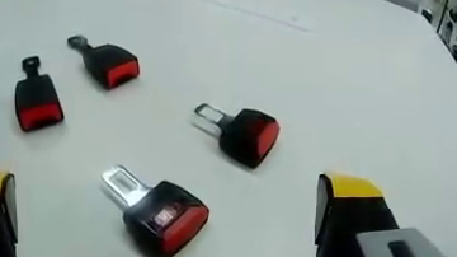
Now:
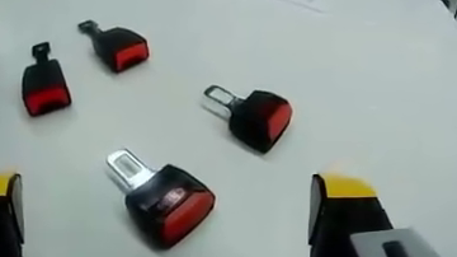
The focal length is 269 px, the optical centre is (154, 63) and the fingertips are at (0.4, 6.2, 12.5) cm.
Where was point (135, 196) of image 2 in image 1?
[132, 212]
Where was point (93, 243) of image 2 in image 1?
out of view
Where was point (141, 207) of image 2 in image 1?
[140, 222]
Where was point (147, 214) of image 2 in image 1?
[146, 229]
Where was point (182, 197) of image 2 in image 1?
[178, 212]
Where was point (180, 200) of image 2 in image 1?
[177, 214]
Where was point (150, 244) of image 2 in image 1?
out of view
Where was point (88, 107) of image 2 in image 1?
[80, 123]
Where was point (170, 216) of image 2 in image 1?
[168, 231]
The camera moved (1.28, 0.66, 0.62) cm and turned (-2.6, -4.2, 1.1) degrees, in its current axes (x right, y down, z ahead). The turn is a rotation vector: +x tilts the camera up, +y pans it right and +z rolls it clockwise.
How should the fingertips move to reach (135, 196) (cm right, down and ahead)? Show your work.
Match in image 1: (132, 212)
Lens distortion: significant, but it mostly cancels in the depth
Corrected for the turn = (132, 212) rotated by (2.6, 4.2, -1.1) degrees = (155, 196)
Shift in x = 155 − 135 = 20 px
Pixels from centre = 155 − 154 = 1 px
Depth = (focal length × move right − pixels from centre × move ahead) ÷ shift = (269 × 1.28 − 1 × 0.62) ÷ 20 = (344.32 − 0.62) ÷ 20 = 343.7 ÷ 20 = 17.2 cm
Right of the camera ≈ -1.4 cm
Down from the camera ≈ 9.4 cm
Offset = (right, down, depth) − fingertips = (-1.4, 9.4, 17.2) − (0.4, 6.2, 12.5) = (-1.8, 3.2, 4.7) cm
If I closed now, would that point be between the fingertips? no
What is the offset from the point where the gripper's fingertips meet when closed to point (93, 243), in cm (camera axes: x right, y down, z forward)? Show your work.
Match in image 1: out of view, so can't triangulate
Depth by eye ≈ 16.1 cm
Right of the camera ≈ -4.5 cm
Down from the camera ≈ 13.2 cm
Offset = (right, down, depth) − fingertips = (-4.5, 13.2, 16.1) − (0.4, 6.2, 12.5) = (-4.9, 7.0, 3.6) cm
If I closed now, would that point be between the fingertips? no
